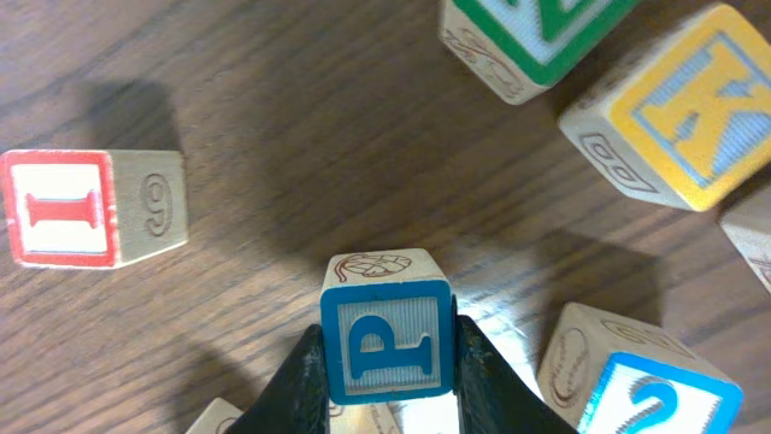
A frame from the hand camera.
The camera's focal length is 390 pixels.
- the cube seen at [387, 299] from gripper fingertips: 0.7 in
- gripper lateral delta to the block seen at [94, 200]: left 2.8 in
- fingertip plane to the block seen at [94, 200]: 0.6 in
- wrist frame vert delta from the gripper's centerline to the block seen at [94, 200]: up 1.4 in
